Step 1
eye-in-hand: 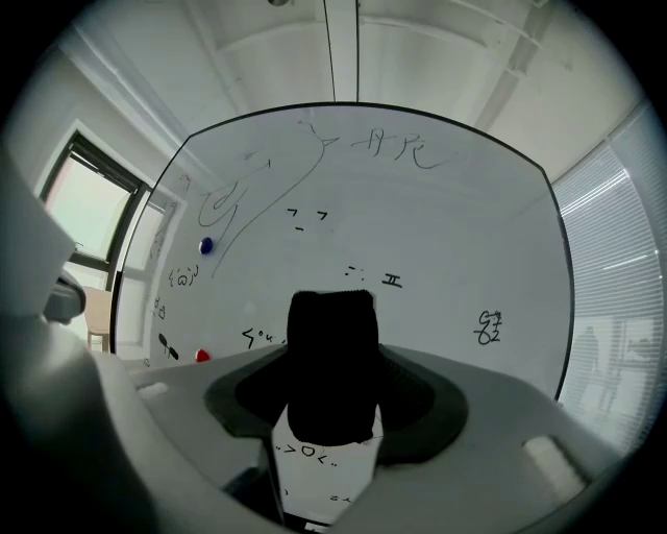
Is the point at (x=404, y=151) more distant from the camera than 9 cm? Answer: yes
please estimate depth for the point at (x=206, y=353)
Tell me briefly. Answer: In this image, the depth of the point at (x=206, y=353) is roughly 18.3 cm.
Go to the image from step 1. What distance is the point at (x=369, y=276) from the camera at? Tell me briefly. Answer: The camera is separated from the point at (x=369, y=276) by 18.3 cm.
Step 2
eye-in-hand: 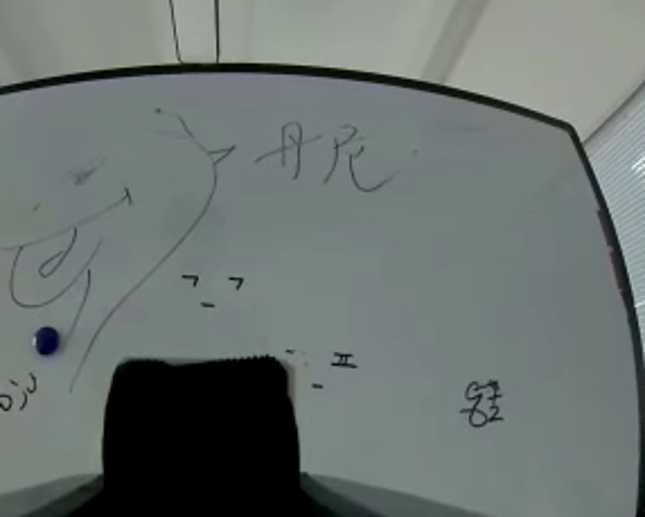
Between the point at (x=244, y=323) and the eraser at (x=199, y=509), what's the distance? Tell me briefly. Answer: distance from the point at (x=244, y=323) to the eraser at (x=199, y=509) is roughly 23.9 cm
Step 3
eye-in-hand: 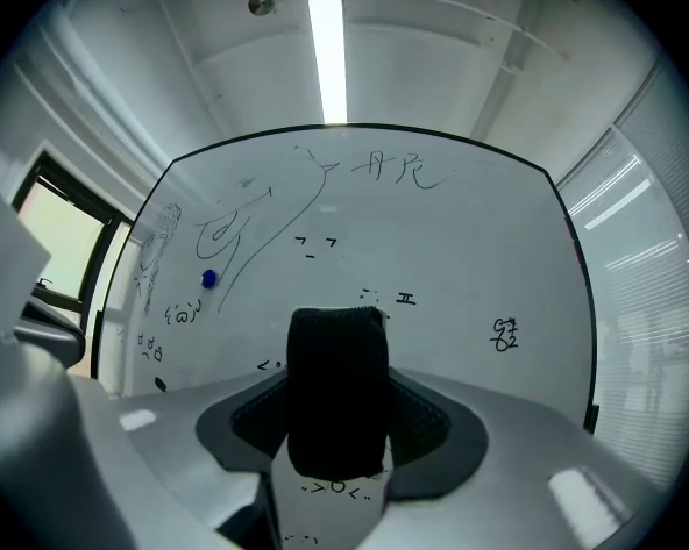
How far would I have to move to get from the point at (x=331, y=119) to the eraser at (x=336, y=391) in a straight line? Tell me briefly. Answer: From the point at (x=331, y=119) to the eraser at (x=336, y=391) it is 176.3 cm.
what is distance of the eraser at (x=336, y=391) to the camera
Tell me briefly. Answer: From the viewpoint of this photo, the eraser at (x=336, y=391) is 8.2 cm away.
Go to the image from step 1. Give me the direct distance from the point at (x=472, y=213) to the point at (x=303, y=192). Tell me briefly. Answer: The real-world distance between the point at (x=472, y=213) and the point at (x=303, y=192) is approximately 25.8 cm.
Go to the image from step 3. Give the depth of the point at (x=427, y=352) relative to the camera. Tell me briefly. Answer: The point at (x=427, y=352) sits 18.5 cm from the camera.
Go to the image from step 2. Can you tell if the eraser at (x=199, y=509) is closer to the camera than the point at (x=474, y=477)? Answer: yes
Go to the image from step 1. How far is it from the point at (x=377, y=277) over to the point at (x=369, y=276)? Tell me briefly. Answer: The point at (x=369, y=276) lies at a distance from the point at (x=377, y=277) of about 1.0 cm.
